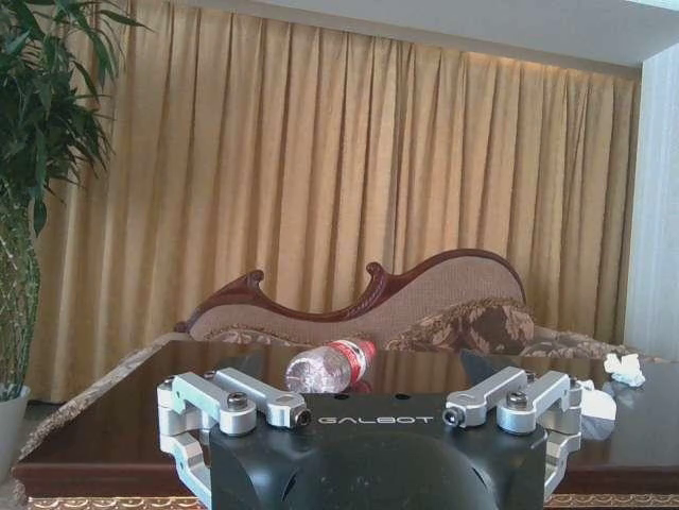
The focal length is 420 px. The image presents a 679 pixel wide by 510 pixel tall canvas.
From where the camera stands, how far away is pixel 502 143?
271.9cm

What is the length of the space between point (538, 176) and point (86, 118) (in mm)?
2606

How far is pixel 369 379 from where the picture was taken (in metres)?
0.59

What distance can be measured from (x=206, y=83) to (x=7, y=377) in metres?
1.75

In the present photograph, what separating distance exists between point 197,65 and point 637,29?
7.708 feet

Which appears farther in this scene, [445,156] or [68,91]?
[445,156]

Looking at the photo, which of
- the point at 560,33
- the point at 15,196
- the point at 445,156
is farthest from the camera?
the point at 445,156

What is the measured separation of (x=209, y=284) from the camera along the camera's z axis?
7.972ft

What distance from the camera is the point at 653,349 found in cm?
219.0

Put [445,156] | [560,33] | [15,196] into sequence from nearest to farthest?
[15,196], [560,33], [445,156]

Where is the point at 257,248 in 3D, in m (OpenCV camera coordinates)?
(-0.496, -0.073, 2.467)

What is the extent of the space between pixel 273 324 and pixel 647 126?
2320mm

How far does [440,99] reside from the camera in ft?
8.71

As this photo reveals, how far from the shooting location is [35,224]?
1.79 metres

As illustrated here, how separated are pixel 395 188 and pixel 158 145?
4.586 feet

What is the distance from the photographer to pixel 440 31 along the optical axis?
231.3cm

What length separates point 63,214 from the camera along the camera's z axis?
2.26m

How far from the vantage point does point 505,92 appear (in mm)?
2722

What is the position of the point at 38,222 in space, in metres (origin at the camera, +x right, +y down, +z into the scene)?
(-1.310, -0.163, 1.789)

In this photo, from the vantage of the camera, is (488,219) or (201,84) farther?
(488,219)

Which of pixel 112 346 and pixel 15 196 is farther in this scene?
pixel 112 346

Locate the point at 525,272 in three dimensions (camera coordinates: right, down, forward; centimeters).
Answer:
(121.9, 8.0, 275.0)

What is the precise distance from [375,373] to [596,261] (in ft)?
9.06
